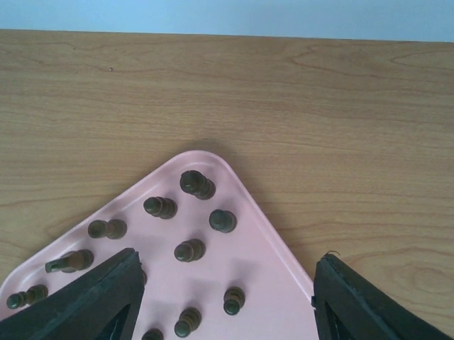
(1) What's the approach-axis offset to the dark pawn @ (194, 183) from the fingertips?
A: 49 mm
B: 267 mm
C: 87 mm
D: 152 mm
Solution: C
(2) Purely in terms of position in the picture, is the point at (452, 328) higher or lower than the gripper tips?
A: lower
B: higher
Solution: A
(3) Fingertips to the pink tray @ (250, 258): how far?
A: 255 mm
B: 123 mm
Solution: B
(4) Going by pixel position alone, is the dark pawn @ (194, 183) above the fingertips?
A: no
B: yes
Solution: B
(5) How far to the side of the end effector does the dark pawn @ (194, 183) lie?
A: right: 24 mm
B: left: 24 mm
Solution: B
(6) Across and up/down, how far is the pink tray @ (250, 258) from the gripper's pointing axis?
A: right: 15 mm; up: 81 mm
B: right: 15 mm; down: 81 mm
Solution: B
